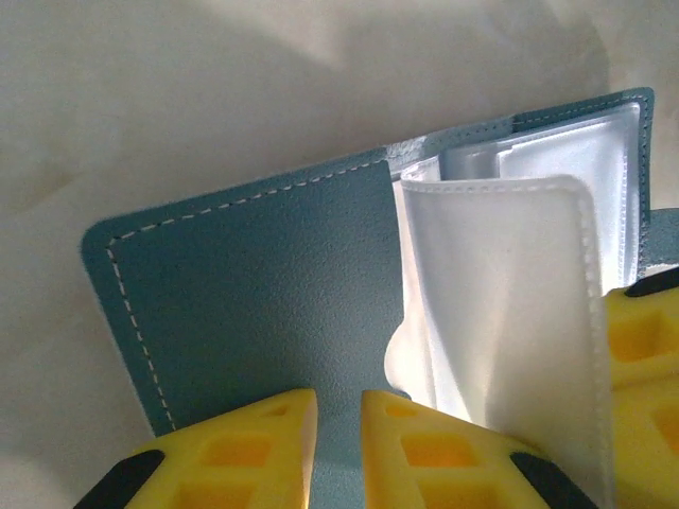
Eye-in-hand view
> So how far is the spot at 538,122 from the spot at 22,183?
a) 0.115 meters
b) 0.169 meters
a
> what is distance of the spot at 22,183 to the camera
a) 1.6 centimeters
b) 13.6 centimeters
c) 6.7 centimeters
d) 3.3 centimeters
c
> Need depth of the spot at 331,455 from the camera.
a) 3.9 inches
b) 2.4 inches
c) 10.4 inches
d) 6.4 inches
a
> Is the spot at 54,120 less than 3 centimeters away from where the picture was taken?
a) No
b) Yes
a
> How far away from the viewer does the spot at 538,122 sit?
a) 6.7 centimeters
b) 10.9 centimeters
b
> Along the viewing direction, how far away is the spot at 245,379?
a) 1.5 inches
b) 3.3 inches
b
